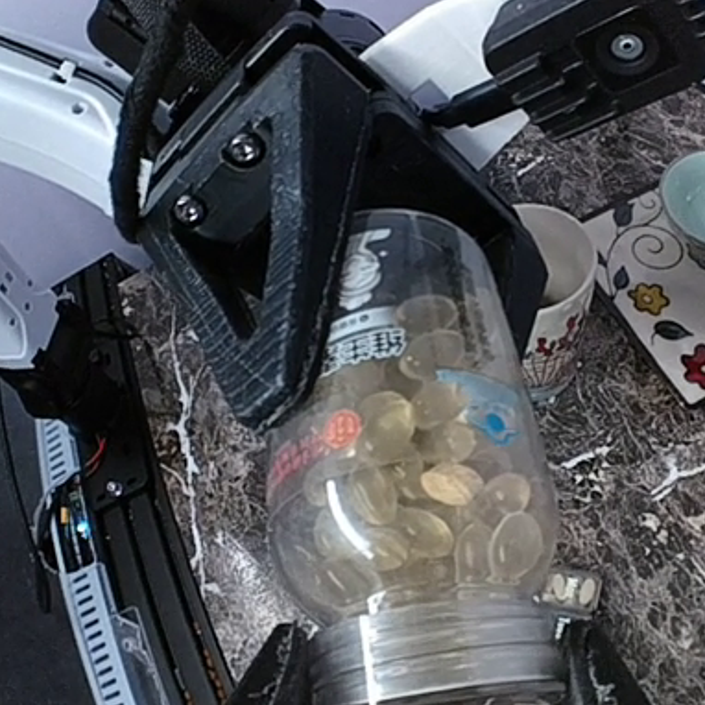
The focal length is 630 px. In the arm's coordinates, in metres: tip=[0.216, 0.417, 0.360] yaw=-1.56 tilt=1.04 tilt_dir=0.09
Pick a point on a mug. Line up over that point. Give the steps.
Mug: pixel (563, 240)
Going straight down, the gripper lands at: (435, 654)
Offset right in the picture ≈ 0.059 m
Offset up in the picture ≈ 0.280 m
Picture right, in the arm's axes = (cos(yaw), sin(yaw)) = (cos(-1.56), sin(-1.56)) = (0.011, -1.000)
Picture up, in the arm's axes = (-sin(yaw), cos(yaw)) = (1.000, 0.011)
Move = offset right · picture right + offset up · picture up = 0.059 · (0.011, -1.000) + 0.280 · (1.000, 0.011) = (0.281, -0.056) m
New position = tip + move = (0.216, 0.417) + (0.281, -0.056) = (0.497, 0.361) m
Length of the move = √(0.281² + (-0.056)²) = 0.287 m
Lined up before the move (within 0.02 m)? 0.287 ≥ 0.02, so no
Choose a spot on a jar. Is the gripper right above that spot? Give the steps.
Jar: pixel (410, 488)
Going straight down, the gripper lands at: (435, 654)
Offset right in the picture ≈ 0.000 m
Offset up in the picture ≈ 0.022 m
Picture right, in the arm's axes = (cos(yaw), sin(yaw)) = (cos(-1.56), sin(-1.56)) = (0.011, -1.000)
Picture up, in the arm's axes = (-sin(yaw), cos(yaw)) = (1.000, 0.011)
Move = offset right · picture right + offset up · picture up = 0.000 · (0.011, -1.000) + 0.022 · (1.000, 0.011) = (0.022, 0.000) m
New position = tip + move = (0.216, 0.417) + (0.022, 0.000) = (0.238, 0.417) m
Length of the move = √(0.022² + 0.000²) = 0.022 m
Lined up (within 0.02 m)? 0.022 ≥ 0.02, so no
